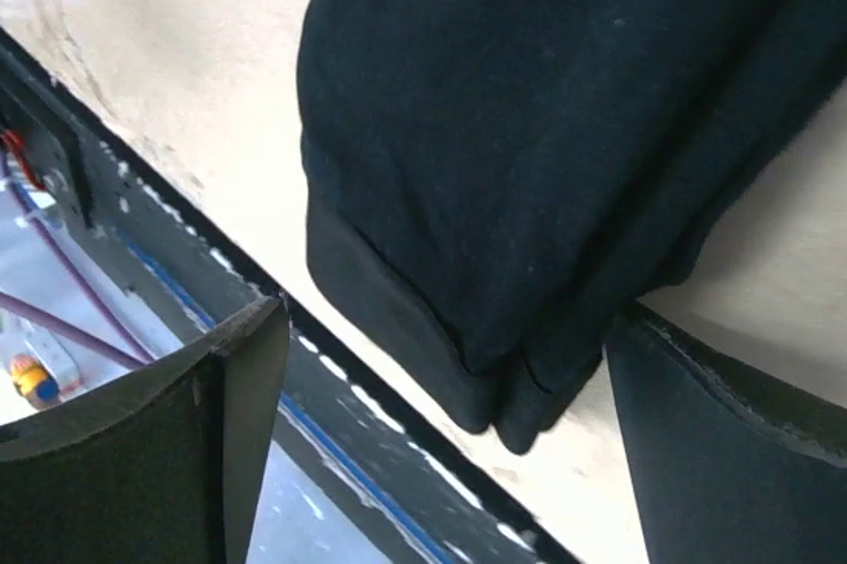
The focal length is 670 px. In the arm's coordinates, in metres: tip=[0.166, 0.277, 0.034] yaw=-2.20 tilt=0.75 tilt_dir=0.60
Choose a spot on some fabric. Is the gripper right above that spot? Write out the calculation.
Fabric: at (589, 23)
Where the gripper would land: (453, 306)
Offset right in the picture ≈ 0.023 m
Offset up in the picture ≈ 0.067 m
Picture right, in the arm's axes = (cos(yaw), sin(yaw)) = (cos(-2.20), sin(-2.20)) = (-0.589, -0.808)
Picture up, in the arm's axes = (-sin(yaw), cos(yaw)) = (0.808, -0.589)
Move = offset right · picture right + offset up · picture up = 0.023 · (-0.589, -0.808) + 0.067 · (0.808, -0.589) = (0.041, -0.058) m
New position = tip + move = (0.166, 0.277) + (0.041, -0.058) = (0.207, 0.219) m
Length of the move = √(0.041² + (-0.058)²) = 0.071 m
Lined up (within 0.02 m)? 0.071 ≥ 0.02, so no
